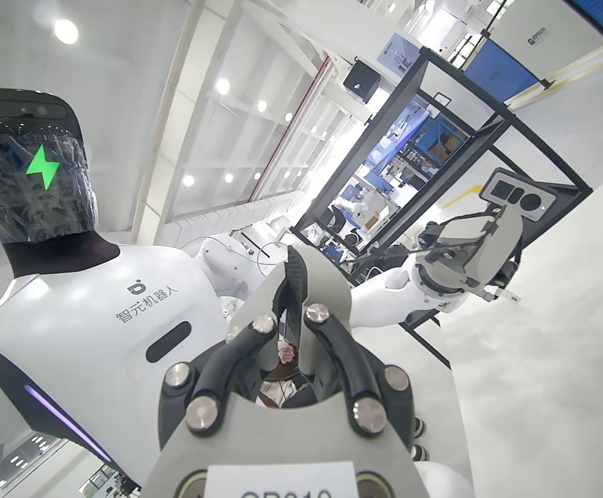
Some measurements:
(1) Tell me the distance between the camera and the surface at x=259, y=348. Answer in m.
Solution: 0.07 meters
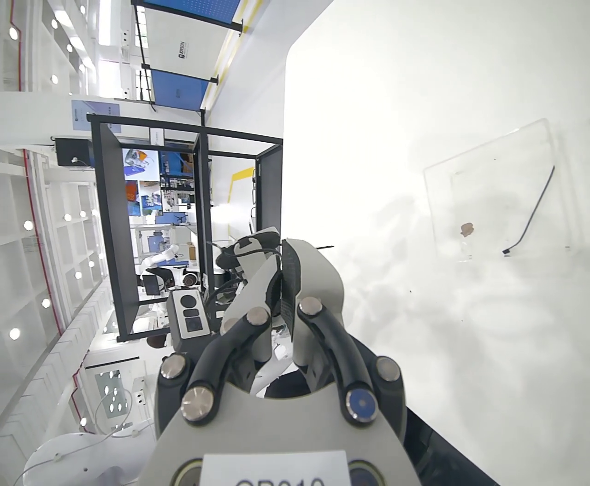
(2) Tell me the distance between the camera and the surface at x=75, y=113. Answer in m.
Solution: 2.78 meters
